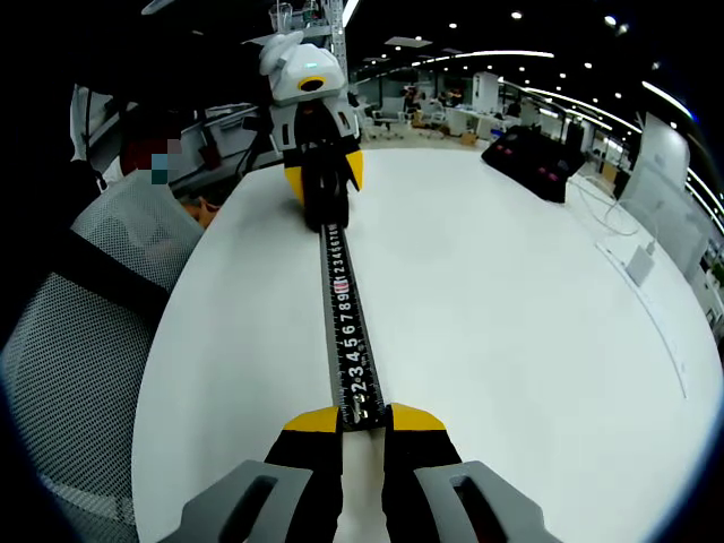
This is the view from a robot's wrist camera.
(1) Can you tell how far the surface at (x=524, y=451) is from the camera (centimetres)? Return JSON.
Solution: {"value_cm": 9.3}
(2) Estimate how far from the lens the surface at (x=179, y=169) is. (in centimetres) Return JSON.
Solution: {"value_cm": 88.1}
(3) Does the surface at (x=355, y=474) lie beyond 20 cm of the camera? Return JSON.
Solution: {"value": false}
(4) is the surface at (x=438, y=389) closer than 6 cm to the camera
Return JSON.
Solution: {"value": false}
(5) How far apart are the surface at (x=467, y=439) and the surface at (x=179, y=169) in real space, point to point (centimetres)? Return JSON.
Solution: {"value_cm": 150.3}
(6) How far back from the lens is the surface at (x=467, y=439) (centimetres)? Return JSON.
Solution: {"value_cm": 10.6}
